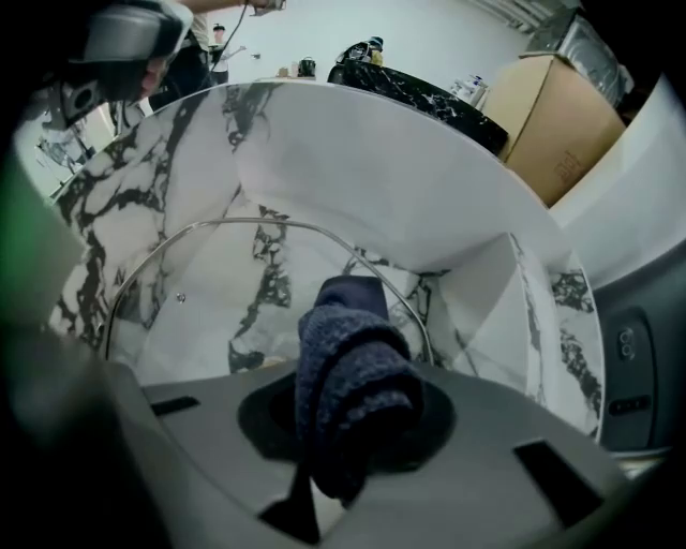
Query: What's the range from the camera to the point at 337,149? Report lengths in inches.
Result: Depth: 4.8 inches.
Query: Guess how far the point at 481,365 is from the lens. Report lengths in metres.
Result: It's 0.094 metres away.
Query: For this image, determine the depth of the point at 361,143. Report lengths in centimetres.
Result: The depth is 11.0 centimetres.
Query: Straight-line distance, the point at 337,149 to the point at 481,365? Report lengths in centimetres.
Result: Straight line: 21.4 centimetres.
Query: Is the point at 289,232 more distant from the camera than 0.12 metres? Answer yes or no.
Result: yes
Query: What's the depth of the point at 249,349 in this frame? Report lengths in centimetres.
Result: The depth is 14.6 centimetres.
